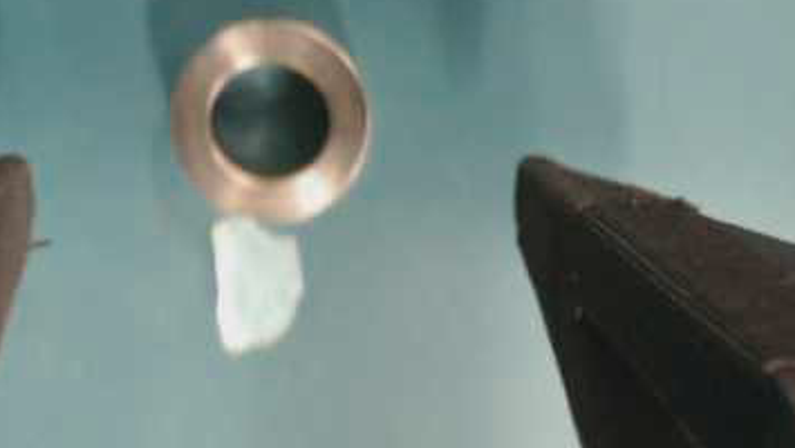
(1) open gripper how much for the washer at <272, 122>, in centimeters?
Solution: My estimate is 2.3 cm.
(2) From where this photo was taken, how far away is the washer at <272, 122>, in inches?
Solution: Close to 6.8 in.
